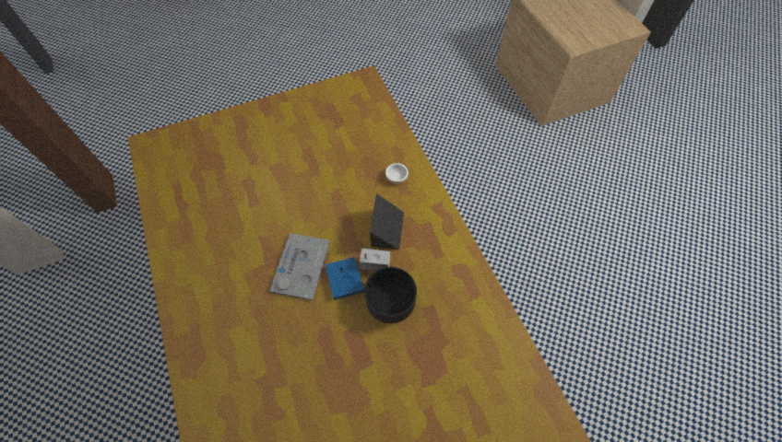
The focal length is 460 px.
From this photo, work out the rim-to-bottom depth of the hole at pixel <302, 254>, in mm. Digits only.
7
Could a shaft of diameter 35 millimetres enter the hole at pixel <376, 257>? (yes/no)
no
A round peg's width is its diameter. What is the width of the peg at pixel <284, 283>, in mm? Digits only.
30
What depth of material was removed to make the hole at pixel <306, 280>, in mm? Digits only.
5
